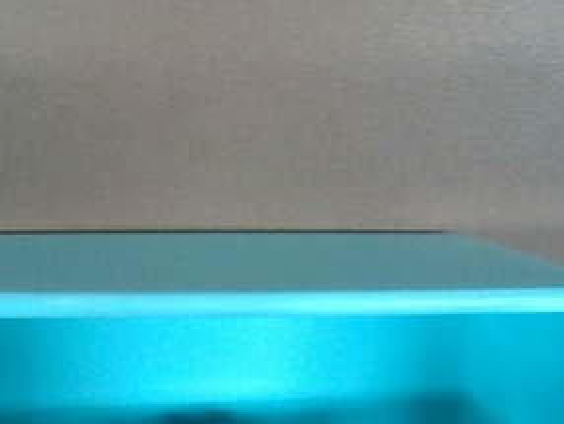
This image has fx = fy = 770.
Question: How much distance separates the camera from the surface at (334, 247)? (in centimeters)
Answer: 15.0

Question: Report the point-to-point distance between the surface at (334, 247) and the cyan box seen at (553, 381). (in centimeters)
Answer: 4.7

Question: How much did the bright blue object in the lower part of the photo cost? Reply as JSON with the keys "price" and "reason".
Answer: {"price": null, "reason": "The photo doesn't show what it cost, so I can't tell."}

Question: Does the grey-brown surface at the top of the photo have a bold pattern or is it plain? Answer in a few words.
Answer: Plain, with a faint grainy look.

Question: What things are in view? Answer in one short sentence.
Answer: A cyan, box-like object with a flat, duller top is in front of a plain grey-brown surface.

Question: How far is the surface at (148, 81) to the surface at (8, 141)? (in centimeters)
Answer: 3.3

